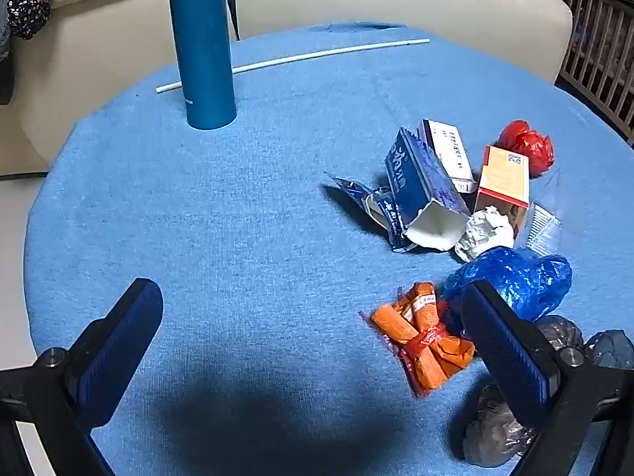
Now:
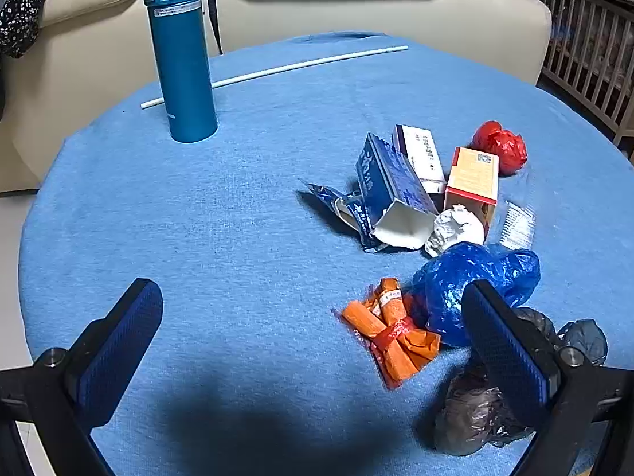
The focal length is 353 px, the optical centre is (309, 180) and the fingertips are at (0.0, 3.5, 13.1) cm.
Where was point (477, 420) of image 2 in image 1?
[513, 433]
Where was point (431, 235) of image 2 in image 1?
[462, 237]
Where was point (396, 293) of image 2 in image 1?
[431, 298]
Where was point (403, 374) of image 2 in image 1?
[435, 383]
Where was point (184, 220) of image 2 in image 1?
[201, 212]
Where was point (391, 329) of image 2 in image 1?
[423, 335]
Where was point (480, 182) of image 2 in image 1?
[512, 183]
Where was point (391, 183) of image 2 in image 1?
[427, 181]
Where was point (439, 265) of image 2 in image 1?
[476, 271]
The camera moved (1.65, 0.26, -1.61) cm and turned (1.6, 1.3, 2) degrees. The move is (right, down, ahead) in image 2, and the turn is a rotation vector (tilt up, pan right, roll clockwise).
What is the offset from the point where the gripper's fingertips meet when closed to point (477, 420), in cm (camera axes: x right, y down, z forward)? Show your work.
Match in image 1: (513, 433)
Lens distortion: too large to triangulate
Estimated depth ≈ 13.7 cm
Right of the camera ≈ 8.8 cm
Down from the camera ≈ 12.5 cm
Offset = (right, down, depth) − fingertips = (8.8, 12.5, 13.7) − (0.0, 3.5, 13.1) = (8.8, 9.0, 0.6) cm
Would closing now pinch that exact spot? no
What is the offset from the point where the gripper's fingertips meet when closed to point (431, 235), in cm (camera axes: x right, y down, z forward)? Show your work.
Match in image 1: (462, 237)
Lens distortion: too large to triangulate
Estimated depth ≈ 27.5 cm
Right of the camera ≈ 10.0 cm
Down from the camera ≈ 4.5 cm
Offset = (right, down, depth) − fingertips = (10.0, 4.5, 27.5) − (0.0, 3.5, 13.1) = (10.0, 1.0, 14.4) cm
Would closing now pinch that exact spot? no
